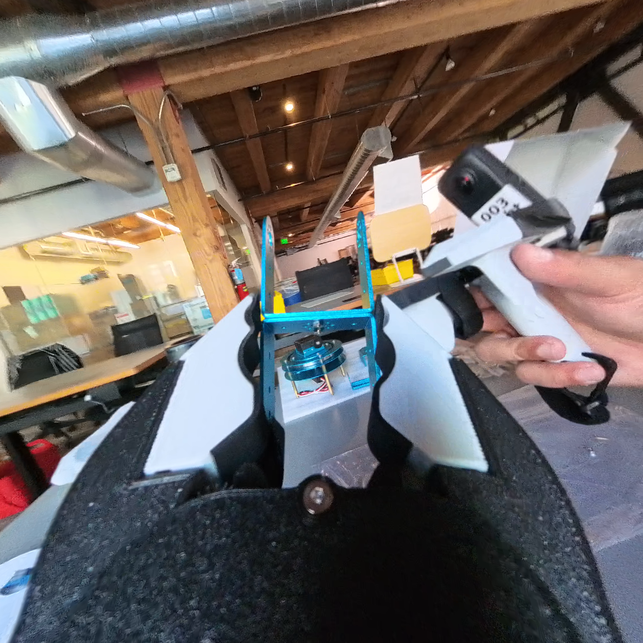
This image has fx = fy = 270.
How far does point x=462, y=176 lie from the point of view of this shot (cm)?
22.8 centimeters

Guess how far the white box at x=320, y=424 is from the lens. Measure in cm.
40.3 centimeters

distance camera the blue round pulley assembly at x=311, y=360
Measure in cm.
45.5 centimeters

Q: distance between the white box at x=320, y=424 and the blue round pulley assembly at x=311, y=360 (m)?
0.104 meters

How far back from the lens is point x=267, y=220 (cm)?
14.9 centimeters

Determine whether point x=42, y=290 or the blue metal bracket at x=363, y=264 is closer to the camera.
The blue metal bracket at x=363, y=264

